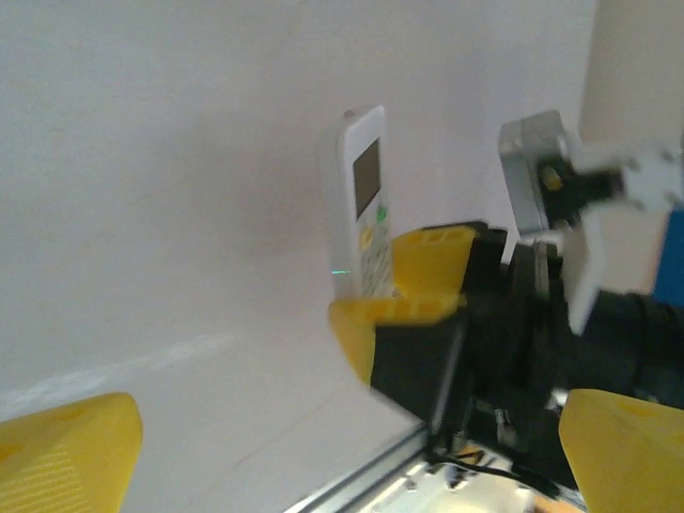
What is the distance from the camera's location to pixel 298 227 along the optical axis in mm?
288

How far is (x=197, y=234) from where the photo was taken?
23.7 centimetres

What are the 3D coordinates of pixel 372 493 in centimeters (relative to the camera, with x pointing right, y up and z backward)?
(3.0, -23.8, -41.8)

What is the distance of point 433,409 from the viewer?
17.5cm

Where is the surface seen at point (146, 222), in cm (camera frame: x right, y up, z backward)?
(-10.1, 1.7, -21.6)

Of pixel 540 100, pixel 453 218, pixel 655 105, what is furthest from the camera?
pixel 655 105

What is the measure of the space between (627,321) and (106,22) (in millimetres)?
261

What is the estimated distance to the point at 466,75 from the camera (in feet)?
1.309

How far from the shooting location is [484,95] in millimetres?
430

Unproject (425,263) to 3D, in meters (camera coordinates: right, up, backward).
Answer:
(0.048, -0.004, -0.240)

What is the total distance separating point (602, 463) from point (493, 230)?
0.165 m

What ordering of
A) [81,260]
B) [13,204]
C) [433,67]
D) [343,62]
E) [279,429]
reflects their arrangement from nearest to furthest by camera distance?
[13,204] < [81,260] < [343,62] < [279,429] < [433,67]

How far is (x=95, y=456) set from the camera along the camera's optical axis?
0.079 metres

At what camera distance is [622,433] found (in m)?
0.074

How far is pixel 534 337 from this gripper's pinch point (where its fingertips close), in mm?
99

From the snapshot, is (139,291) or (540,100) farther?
(540,100)

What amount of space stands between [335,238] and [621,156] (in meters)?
0.111

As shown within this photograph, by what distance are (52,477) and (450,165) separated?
0.393 m

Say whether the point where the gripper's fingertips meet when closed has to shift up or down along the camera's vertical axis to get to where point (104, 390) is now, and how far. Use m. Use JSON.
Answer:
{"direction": "down", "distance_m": 0.035}

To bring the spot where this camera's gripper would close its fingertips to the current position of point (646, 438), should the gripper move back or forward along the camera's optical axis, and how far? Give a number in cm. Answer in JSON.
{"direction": "back", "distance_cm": 2.5}

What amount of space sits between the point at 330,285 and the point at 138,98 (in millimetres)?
179

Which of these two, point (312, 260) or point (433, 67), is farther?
point (433, 67)

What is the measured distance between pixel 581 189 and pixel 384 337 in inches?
3.61

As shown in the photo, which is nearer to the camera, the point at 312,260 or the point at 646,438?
the point at 646,438

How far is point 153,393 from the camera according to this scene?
0.236 meters

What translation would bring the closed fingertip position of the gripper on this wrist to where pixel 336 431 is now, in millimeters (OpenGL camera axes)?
(-7, -115, -266)

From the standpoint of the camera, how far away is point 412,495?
47.7cm
